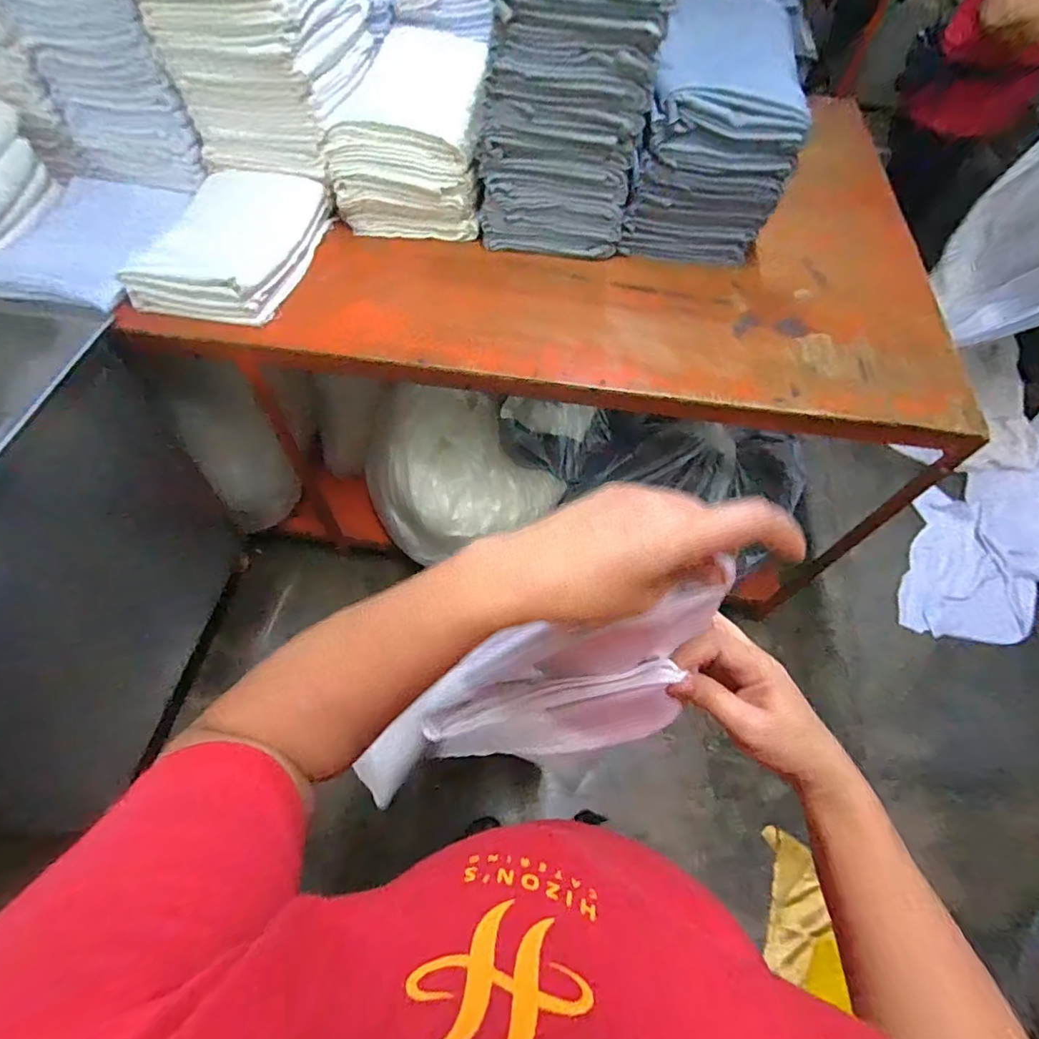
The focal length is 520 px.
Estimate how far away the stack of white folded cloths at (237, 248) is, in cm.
95.7
